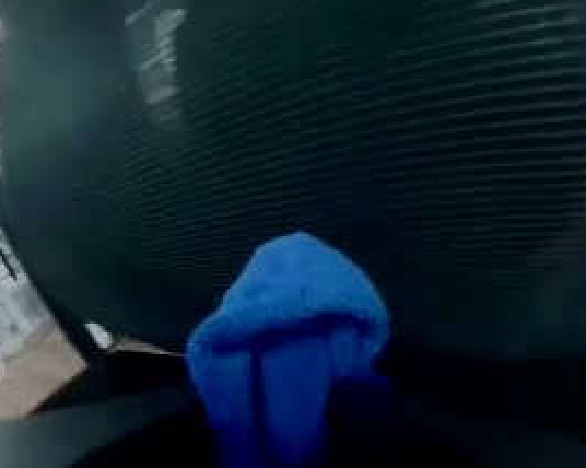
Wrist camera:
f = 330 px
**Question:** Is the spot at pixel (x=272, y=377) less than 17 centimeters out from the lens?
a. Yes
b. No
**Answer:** a. Yes

